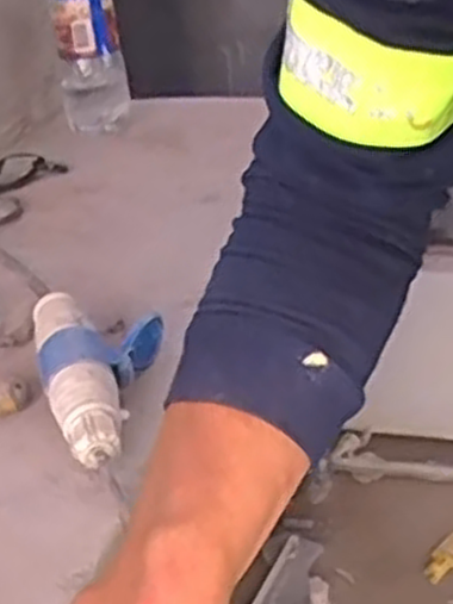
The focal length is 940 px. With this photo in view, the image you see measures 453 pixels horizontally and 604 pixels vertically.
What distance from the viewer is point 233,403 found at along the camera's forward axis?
0.370 meters

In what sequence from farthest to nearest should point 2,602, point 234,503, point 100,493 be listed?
1. point 100,493
2. point 2,602
3. point 234,503

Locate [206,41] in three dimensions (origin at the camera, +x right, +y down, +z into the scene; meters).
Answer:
(-0.042, -0.530, 1.961)

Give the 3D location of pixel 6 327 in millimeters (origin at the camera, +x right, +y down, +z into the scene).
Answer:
(-195, 22, 826)

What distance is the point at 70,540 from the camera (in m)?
0.571

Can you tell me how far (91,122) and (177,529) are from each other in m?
1.091

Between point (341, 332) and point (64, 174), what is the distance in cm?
87.0

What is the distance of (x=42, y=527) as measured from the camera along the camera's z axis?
0.584 metres

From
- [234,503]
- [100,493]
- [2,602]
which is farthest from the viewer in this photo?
[100,493]

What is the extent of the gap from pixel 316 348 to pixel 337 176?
0.241ft

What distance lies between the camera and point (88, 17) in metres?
1.251

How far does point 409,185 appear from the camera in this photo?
1.310ft

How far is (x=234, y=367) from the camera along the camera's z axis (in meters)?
0.374

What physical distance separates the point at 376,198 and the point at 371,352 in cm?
6.5

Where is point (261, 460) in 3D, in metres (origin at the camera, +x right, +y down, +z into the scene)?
(0.014, 0.062, 0.367)

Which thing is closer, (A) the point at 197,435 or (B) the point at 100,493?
(A) the point at 197,435

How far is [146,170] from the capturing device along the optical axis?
1.237 metres

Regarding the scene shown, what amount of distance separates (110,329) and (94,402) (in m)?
0.194

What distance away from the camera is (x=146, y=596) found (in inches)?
13.07

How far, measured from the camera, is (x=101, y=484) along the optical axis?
2.036 feet

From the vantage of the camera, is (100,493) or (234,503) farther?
(100,493)

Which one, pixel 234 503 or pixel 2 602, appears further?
pixel 2 602

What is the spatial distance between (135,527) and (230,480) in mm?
41
